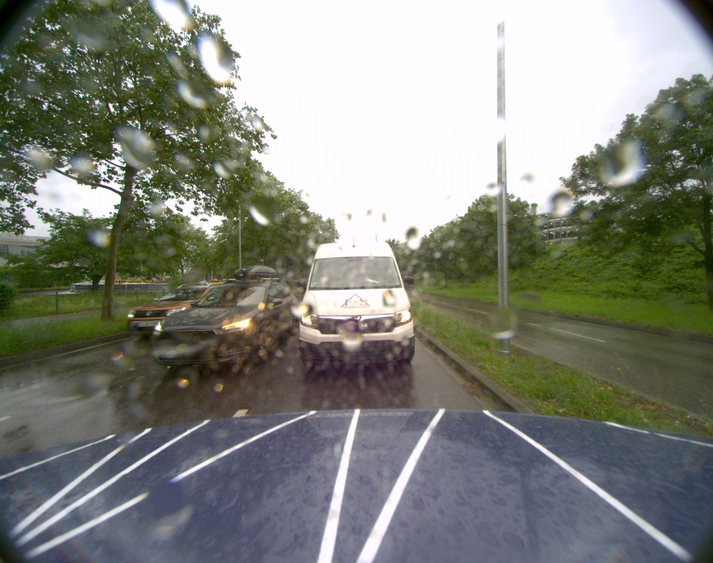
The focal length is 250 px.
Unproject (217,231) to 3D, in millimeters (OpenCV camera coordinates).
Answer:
(-12446, -4654, 22222)

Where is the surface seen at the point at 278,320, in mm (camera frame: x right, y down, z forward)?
(-1857, 852, 5872)

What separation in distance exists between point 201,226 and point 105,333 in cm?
4562

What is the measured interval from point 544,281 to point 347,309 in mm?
27784

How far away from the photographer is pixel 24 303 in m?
15.4

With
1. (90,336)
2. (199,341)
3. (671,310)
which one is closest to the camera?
(199,341)

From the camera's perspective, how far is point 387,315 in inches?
157

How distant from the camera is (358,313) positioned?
3969mm

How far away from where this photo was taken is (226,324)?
177 inches

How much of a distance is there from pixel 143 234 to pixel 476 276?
144 feet

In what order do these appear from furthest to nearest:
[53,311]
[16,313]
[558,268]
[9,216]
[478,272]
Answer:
[478,272] → [558,268] → [53,311] → [16,313] → [9,216]

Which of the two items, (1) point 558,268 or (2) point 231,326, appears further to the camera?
(1) point 558,268

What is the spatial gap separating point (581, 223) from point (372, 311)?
46.3 ft

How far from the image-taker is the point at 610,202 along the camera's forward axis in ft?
32.8

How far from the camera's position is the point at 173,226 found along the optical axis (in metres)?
13.3

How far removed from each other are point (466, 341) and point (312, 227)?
20.3 metres

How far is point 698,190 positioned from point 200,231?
52.3 meters

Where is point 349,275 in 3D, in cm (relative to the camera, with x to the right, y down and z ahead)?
(-21, -20, 599)

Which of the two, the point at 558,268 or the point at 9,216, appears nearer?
the point at 9,216

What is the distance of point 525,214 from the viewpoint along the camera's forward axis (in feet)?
72.5

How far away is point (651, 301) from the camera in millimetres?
13711

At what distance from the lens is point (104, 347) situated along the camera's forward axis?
23.6ft

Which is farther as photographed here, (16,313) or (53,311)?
(53,311)
